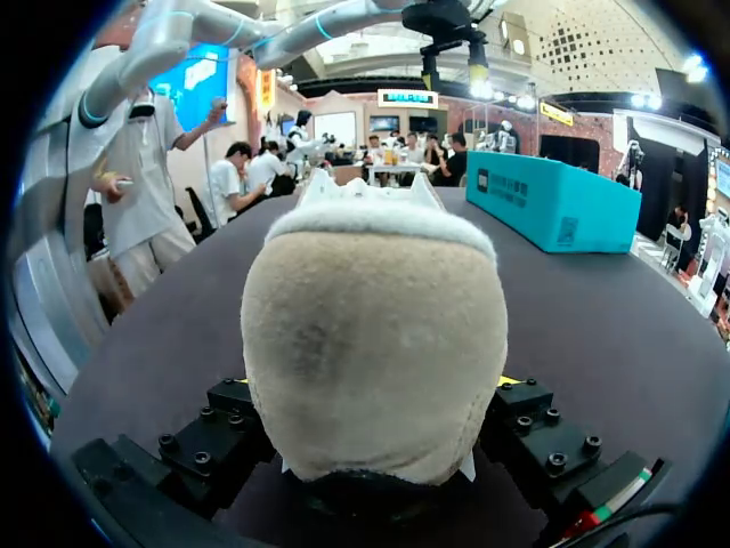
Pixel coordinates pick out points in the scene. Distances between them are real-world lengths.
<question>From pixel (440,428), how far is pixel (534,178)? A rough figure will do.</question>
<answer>About 40cm, straight-line.</answer>
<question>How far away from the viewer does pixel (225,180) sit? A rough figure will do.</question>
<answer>Maybe 133cm.</answer>
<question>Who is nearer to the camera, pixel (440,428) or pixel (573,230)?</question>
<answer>Pixel (440,428) is closer to the camera.</answer>
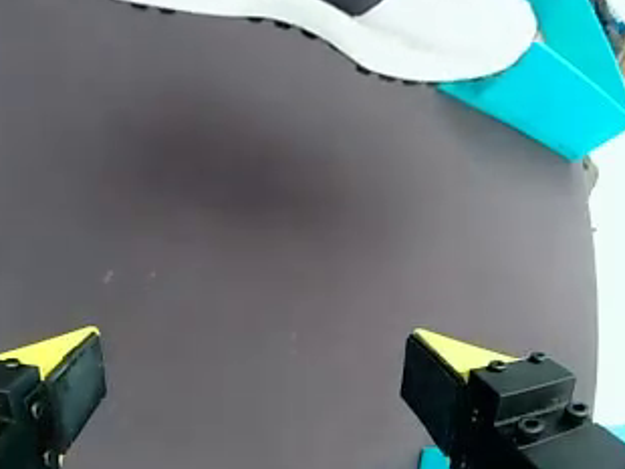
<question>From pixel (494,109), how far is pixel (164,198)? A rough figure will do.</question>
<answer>About 43cm, straight-line.</answer>
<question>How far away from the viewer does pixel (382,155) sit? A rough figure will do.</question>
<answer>Maybe 43cm.</answer>
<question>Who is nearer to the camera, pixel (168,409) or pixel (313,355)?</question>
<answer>Pixel (168,409) is closer to the camera.</answer>
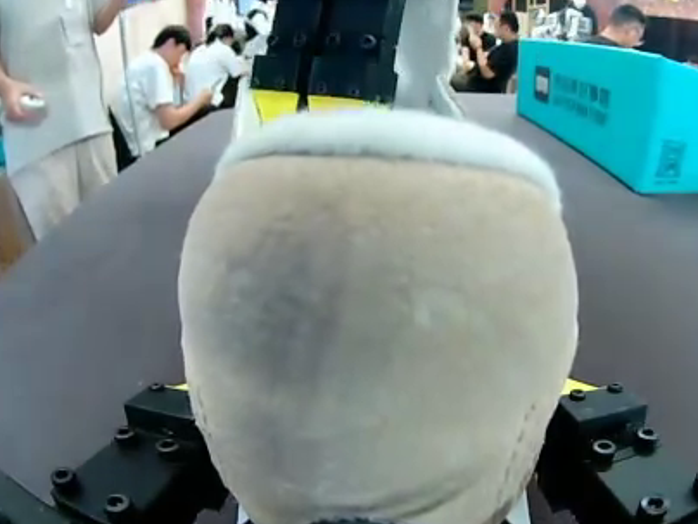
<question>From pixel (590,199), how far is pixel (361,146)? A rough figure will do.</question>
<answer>About 31cm, straight-line.</answer>
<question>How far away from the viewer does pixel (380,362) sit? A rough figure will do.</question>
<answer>Maybe 5cm.</answer>
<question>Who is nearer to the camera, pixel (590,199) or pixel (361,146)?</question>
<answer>Pixel (361,146) is closer to the camera.</answer>
